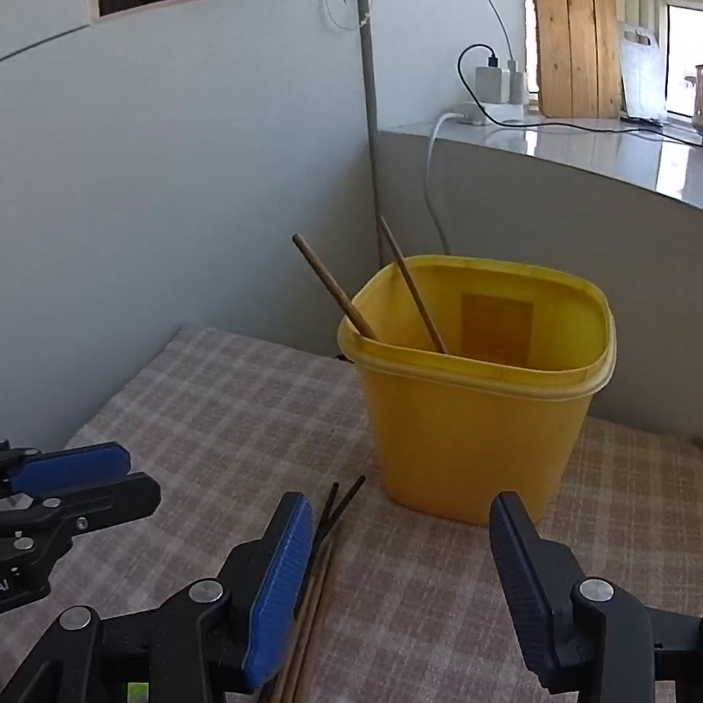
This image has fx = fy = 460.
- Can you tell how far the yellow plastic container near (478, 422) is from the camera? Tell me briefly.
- Depth: 22.2 cm.
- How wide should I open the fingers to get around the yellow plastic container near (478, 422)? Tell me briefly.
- Looks like 11.4 cm.
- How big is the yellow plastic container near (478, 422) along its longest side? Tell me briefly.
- Roughly 16.7 cm at its longest.
